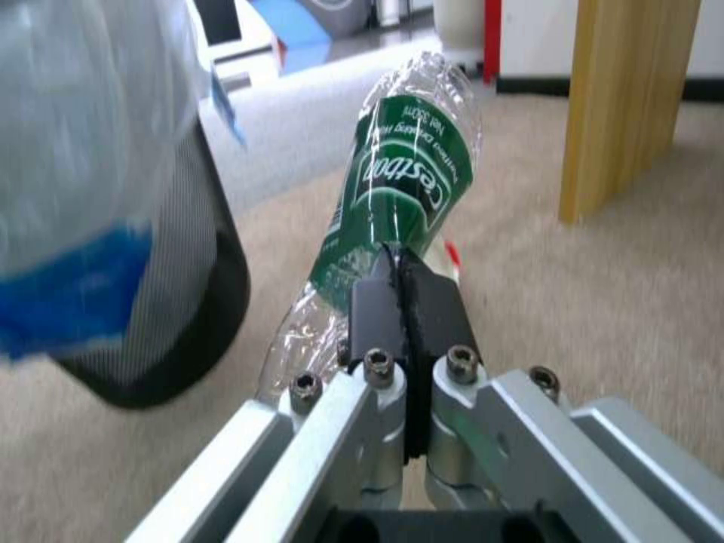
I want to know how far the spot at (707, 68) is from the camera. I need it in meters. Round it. 0.92 meters
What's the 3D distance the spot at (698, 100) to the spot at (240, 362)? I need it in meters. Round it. 1.19 meters
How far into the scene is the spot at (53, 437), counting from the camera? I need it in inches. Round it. 17 inches
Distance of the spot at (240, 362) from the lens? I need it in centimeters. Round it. 49 centimeters
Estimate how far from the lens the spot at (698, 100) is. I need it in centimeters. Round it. 94 centimeters
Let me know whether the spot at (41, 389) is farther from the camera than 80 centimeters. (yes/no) no
